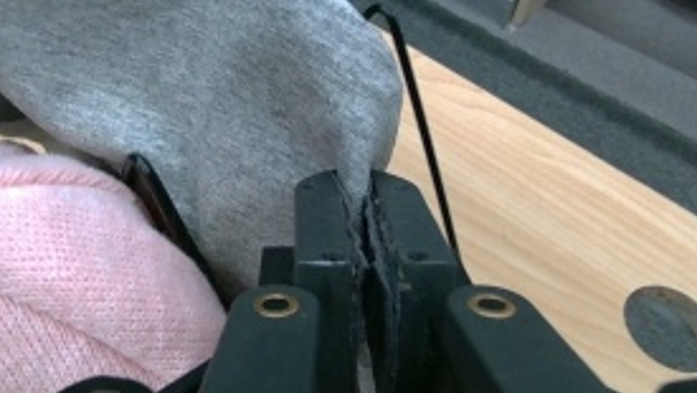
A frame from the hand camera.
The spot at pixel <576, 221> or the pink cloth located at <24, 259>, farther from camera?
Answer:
the spot at pixel <576, 221>
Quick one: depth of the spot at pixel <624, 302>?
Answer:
approximately 321 mm
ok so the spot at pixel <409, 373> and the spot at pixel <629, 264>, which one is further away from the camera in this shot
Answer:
the spot at pixel <629, 264>
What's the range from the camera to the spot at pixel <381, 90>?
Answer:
approximately 95 mm
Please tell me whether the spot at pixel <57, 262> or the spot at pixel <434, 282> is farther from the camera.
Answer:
the spot at pixel <57, 262>
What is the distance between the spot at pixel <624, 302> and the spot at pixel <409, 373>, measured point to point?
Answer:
approximately 284 mm
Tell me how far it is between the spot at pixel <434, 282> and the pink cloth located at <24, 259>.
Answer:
approximately 76 mm
